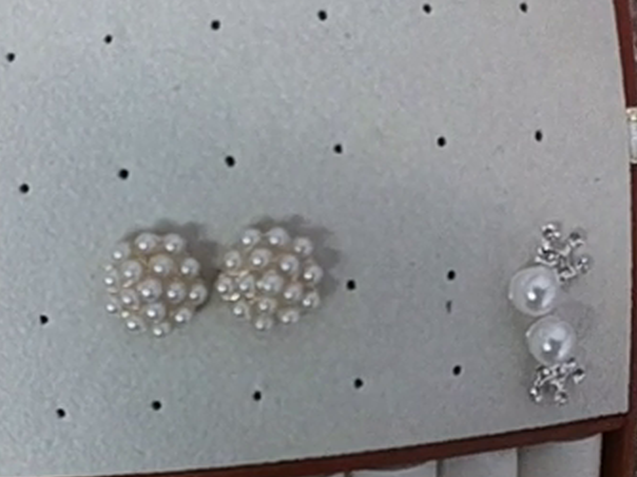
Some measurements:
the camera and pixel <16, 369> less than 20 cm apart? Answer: Yes.
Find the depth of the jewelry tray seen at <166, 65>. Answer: ~8.4 cm.
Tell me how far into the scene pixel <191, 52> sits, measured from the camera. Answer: ~8.4 cm.
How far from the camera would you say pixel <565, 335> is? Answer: ~8.7 cm.
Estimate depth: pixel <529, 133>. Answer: ~8.9 cm.
